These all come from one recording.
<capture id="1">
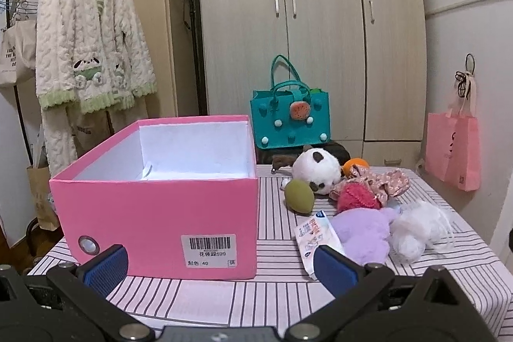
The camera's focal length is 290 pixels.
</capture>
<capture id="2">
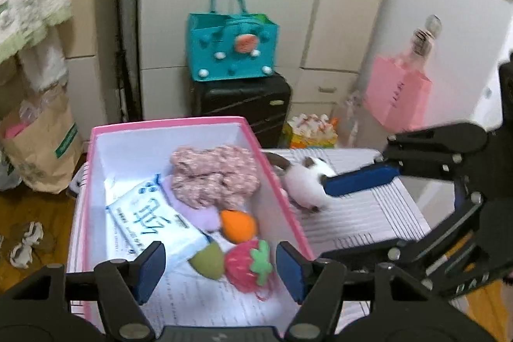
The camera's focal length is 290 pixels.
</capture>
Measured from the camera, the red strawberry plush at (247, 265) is 0.318 metres away.
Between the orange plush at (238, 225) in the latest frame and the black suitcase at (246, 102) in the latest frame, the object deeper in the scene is the black suitcase.
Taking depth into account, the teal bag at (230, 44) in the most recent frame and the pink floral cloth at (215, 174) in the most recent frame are 0.665 metres apart.
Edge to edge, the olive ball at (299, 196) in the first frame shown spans 0.045 metres.
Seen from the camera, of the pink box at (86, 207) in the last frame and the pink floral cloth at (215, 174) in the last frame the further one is the pink floral cloth.
